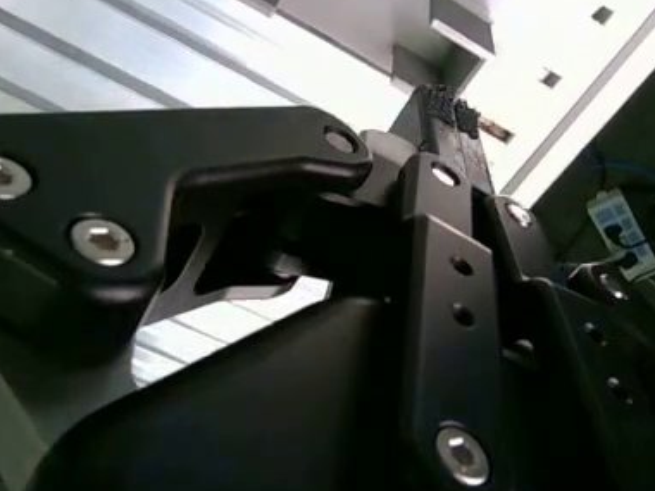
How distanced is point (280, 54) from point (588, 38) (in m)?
0.157

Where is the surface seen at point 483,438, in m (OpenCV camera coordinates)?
(0.017, 0.021, 0.073)

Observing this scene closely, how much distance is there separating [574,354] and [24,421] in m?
0.070

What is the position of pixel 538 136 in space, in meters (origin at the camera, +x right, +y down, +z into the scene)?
(0.117, -0.060, 0.371)

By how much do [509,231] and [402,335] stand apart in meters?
0.051

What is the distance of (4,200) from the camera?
7.5 centimetres

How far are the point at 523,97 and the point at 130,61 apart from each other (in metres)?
0.209

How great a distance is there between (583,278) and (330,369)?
6.8 cm

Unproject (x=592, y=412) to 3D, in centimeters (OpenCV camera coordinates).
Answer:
(3.4, 2.2, 8.6)

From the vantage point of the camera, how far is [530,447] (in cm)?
8.7

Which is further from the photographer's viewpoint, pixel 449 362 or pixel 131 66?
pixel 131 66

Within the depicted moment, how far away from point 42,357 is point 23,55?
34.8 cm

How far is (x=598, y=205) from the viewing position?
1305mm

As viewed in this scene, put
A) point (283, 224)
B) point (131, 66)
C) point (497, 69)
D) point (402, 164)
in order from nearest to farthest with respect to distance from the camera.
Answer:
point (283, 224) < point (402, 164) < point (497, 69) < point (131, 66)

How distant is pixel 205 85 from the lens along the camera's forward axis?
0.377m

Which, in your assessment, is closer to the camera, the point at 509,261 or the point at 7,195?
the point at 7,195

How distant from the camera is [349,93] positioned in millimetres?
370

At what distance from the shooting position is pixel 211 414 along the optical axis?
0.070 m

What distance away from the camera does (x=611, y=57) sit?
33.9 cm

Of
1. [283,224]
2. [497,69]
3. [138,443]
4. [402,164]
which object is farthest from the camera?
[497,69]

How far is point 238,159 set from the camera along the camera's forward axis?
102 millimetres

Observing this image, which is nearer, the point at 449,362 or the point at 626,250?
the point at 449,362

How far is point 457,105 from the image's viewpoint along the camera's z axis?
0.177 m
